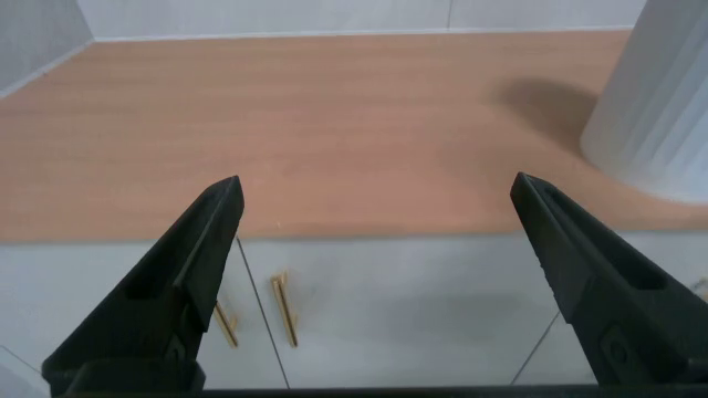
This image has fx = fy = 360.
In this image, is the spot at pixel (551, 370) over 0.47 meters away from the camera?
a) No
b) Yes
b) Yes
What is the depth value of the spot at pixel (24, 159)?
a) 0.217 meters
b) 0.435 meters
b) 0.435 meters
Who is nearer to the camera, the spot at pixel (104, 25) or the spot at pixel (97, 318)?
a) the spot at pixel (97, 318)
b) the spot at pixel (104, 25)
a) the spot at pixel (97, 318)
I want to know how far the spot at pixel (142, 53) is from the spot at pixel (47, 249).
a) 0.526 meters
b) 0.306 meters
c) 0.103 meters
d) 0.178 meters
a) 0.526 meters
In this picture, how far from the camera is the spot at pixel (142, 53)?
a) 0.427 meters
b) 0.720 meters
b) 0.720 meters
How far is the spot at pixel (47, 249) from me, looking through this camera?
a) 0.604 meters
b) 1.798 meters
c) 1.042 meters
d) 0.350 meters
d) 0.350 meters
What's the distance from my viewpoint to the spot at pixel (627, 138)?
a) 0.363 meters
b) 0.254 meters
a) 0.363 meters
Measure how far the spot at pixel (24, 159) and the spot at pixel (627, 138) are from each other.
a) 1.312 meters
b) 0.699 meters
b) 0.699 meters
